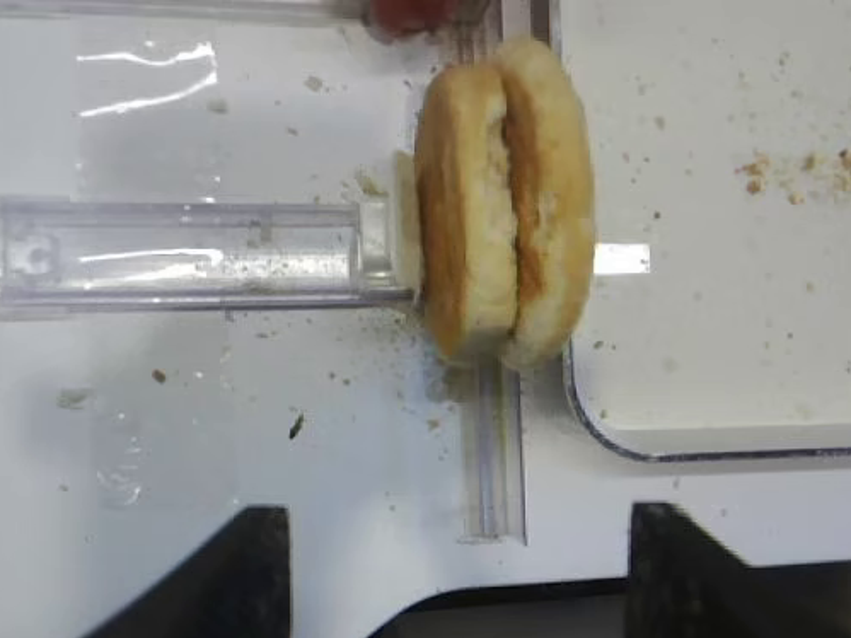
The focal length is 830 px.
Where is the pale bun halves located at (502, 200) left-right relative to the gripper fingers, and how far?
1.3 centimeters to the right
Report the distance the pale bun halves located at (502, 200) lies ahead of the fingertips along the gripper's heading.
11.6 centimeters
